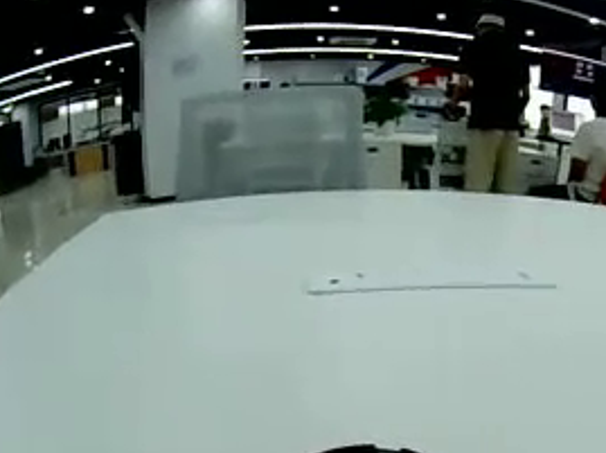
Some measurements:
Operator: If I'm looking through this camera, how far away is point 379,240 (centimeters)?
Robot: 67.5 centimeters.
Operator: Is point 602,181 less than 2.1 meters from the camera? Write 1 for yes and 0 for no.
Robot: 0
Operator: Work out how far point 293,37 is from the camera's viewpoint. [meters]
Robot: 6.524 meters.
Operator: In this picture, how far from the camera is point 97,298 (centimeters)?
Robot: 54.0 centimeters.
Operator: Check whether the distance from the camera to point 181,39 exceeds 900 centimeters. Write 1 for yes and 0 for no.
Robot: 0
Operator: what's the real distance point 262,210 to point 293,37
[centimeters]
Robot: 624.2 centimeters.
